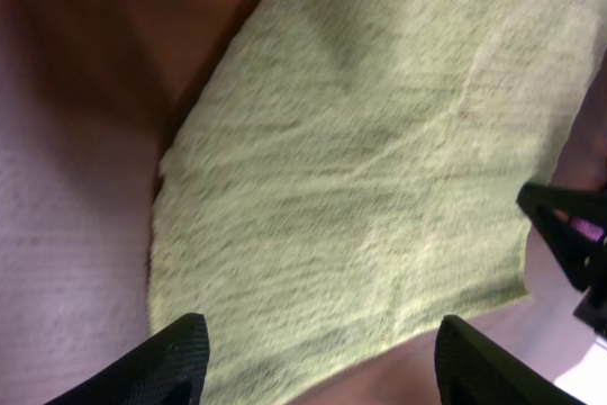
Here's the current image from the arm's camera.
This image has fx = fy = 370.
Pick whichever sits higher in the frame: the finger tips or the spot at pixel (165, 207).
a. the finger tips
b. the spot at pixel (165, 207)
b
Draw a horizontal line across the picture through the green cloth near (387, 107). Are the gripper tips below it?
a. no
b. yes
b
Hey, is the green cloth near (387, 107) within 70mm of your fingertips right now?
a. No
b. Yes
a
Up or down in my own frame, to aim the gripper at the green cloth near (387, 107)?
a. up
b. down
a
